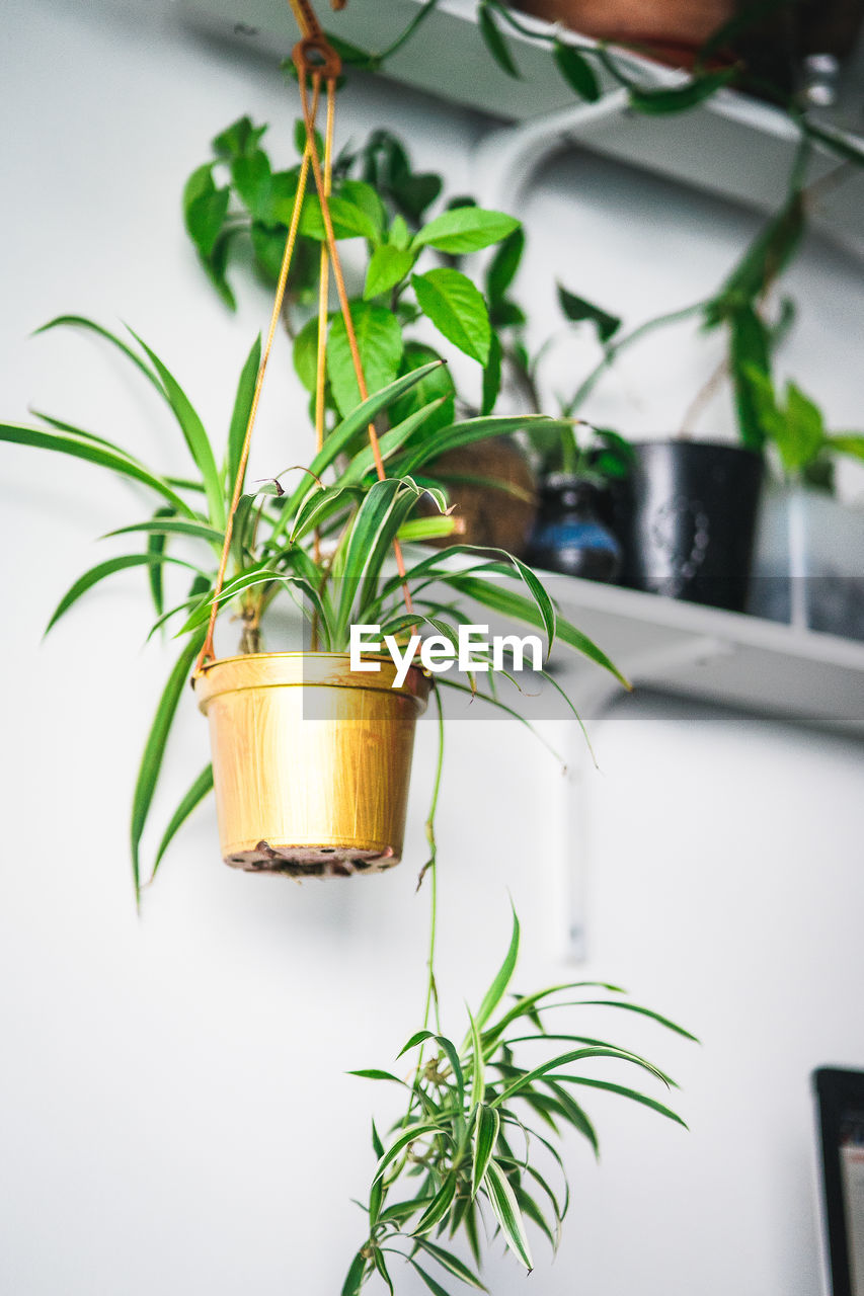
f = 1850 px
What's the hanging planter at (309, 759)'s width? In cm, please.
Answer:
about 12.7 cm
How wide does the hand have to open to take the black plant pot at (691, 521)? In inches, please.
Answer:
about 4.5 in
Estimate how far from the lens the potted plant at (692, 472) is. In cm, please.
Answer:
about 132.2 cm
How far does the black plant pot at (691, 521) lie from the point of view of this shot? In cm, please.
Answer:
about 132.1 cm
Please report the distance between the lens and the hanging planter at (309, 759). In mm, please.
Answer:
about 1004 mm
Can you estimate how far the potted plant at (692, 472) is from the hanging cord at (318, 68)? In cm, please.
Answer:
about 38.9 cm
